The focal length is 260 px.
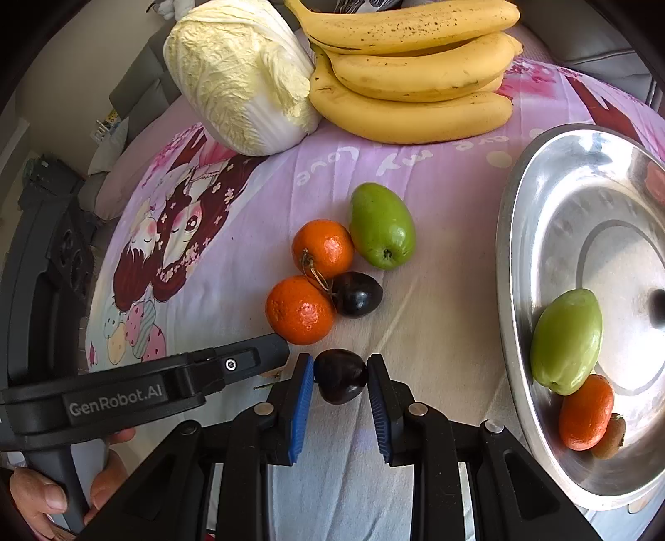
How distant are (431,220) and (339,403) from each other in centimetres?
11.8

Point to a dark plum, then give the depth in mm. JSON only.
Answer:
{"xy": [342, 375], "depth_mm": 117}

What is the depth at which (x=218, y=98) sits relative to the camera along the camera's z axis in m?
0.134

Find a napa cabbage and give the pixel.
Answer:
(237, 75)

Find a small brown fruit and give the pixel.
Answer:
[612,437]

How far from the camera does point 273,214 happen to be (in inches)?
7.74

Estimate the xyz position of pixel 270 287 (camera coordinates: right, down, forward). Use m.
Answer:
(-0.048, -0.004, 0.179)

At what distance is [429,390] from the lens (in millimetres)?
120

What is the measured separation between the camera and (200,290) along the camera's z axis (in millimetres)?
213

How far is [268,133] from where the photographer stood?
183mm

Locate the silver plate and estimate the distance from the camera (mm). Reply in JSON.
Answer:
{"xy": [515, 233], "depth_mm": 98}

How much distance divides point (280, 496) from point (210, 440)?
0.353 feet

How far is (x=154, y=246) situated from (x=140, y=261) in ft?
0.132

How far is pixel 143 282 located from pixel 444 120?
386 millimetres

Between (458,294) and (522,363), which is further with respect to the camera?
(458,294)

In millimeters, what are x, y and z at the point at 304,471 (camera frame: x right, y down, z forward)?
(-20, 109, 129)

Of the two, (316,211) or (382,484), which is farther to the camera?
(316,211)

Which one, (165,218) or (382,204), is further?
(165,218)

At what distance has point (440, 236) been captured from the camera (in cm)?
14.1

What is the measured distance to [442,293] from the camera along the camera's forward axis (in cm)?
13.2

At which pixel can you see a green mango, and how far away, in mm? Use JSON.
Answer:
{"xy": [381, 225], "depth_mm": 128}

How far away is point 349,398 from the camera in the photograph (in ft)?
0.393
